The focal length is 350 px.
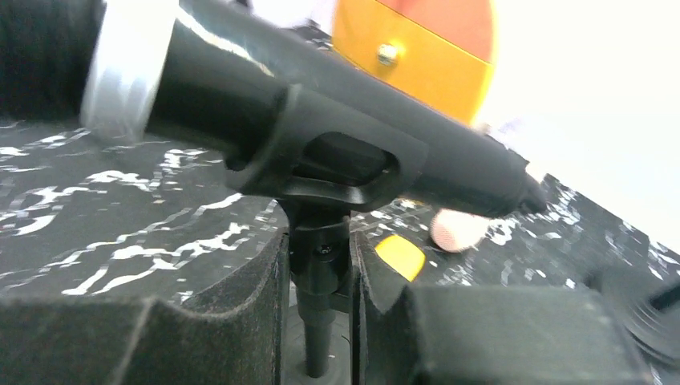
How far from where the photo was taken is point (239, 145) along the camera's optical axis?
77mm

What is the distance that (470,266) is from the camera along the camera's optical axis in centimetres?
36.9

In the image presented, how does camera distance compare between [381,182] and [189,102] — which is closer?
[189,102]

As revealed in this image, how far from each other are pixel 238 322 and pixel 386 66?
0.379m

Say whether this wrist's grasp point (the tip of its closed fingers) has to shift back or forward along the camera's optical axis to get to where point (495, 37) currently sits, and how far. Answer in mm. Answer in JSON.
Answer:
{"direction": "forward", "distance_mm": 146}

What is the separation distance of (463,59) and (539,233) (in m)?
0.239

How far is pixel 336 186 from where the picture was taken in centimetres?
9.7

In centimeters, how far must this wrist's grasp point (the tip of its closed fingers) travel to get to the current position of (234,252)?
20.6

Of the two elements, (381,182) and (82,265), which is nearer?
(381,182)

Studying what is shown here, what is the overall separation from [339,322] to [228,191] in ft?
0.627

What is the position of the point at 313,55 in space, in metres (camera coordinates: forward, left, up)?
(0.080, 0.006, 0.032)

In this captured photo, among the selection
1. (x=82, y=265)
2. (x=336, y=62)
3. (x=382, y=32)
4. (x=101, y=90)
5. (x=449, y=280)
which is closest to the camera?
(x=101, y=90)

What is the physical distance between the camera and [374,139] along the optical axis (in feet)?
0.285

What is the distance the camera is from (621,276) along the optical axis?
377 mm

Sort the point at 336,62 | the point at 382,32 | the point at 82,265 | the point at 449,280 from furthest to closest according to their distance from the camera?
1. the point at 382,32
2. the point at 449,280
3. the point at 82,265
4. the point at 336,62

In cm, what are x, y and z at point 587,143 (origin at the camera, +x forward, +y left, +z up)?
(49.1, -35.2, 7.5)

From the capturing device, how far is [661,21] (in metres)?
0.398

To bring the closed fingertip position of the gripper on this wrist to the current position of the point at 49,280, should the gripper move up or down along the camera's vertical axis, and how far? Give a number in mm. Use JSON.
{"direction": "down", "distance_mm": 51}

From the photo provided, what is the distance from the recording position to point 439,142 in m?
0.101

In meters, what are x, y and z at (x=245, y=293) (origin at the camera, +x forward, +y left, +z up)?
(0.079, 0.022, -0.022)

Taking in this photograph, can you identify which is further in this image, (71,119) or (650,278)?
(650,278)

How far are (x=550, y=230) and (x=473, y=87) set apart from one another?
0.746 ft

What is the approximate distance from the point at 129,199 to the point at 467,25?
1.198ft

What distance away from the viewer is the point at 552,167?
1.724 feet

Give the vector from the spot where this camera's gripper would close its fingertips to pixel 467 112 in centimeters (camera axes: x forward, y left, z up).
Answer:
(18.9, -13.1, 9.9)

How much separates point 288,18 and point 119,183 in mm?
545

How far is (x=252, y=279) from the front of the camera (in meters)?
0.090
